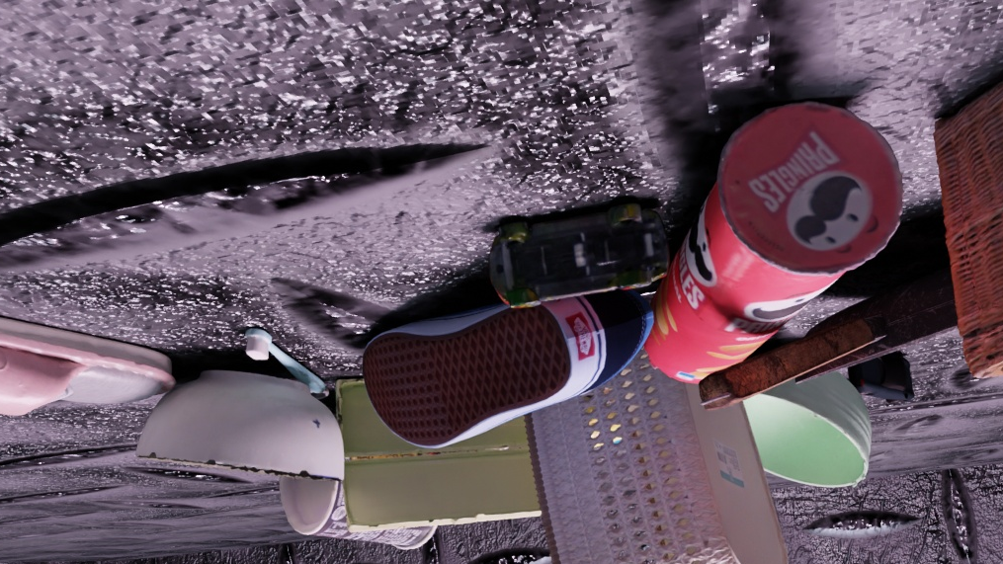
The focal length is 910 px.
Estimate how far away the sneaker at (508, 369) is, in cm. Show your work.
Edge pixels: (364, 387), (652, 327)
True size across the line of sight ≈ 18.9 cm
Size in the image = sqrt((652 - 364)^2 + (387 - 327)^2) = 294 px
Distance from the camera = focal length * true size / size in the image = 910 * 18.9 / 294 = 58.5 cm
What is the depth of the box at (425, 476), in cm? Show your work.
Edge pixels: (344, 455), (529, 455)
True size across the line of sight ≈ 15.5 cm
Size in the image = 529 - 344 = 185 px
Distance from the camera = focal length * true size / size in the image = 910 * 15.5 / 185 = 76.2 cm
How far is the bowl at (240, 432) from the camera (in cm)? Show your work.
Edge pixels: (144, 424), (343, 443)
True size across the line of sight ≈ 15.2 cm
Size in the image = sqrt((343 - 144)^2 + (443 - 424)^2) = 200 px
Distance from the camera = focal length * true size / size in the image = 910 * 15.2 / 200 = 69.2 cm
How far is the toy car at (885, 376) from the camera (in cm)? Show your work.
Edge pixels: (848, 377), (911, 377)
True size across the line of sight ≈ 5.9 cm
Size in the image = 911 - 848 = 63 px
Distance from the camera = focal length * true size / size in the image = 910 * 5.9 / 63 = 85.2 cm
